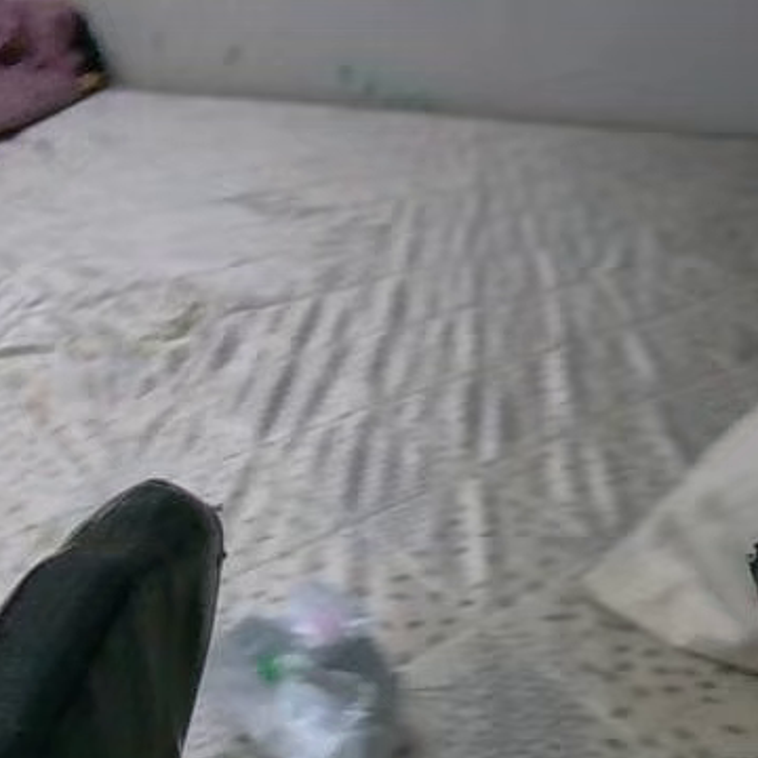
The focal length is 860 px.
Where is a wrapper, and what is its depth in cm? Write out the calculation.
Location: (308, 693)
Opposite edges: (263, 755), (376, 642)
Size in the image = √((376 - 263)² + (755 - 642)²) = 160 px
Actual size ≈ 6.3 cm
Distance from the camera = focal length × actual size / size in the image = 860 × 6.3 / 160 = 33.9 cm
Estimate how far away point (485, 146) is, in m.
1.231
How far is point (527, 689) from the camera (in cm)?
39.5
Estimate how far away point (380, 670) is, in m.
0.328
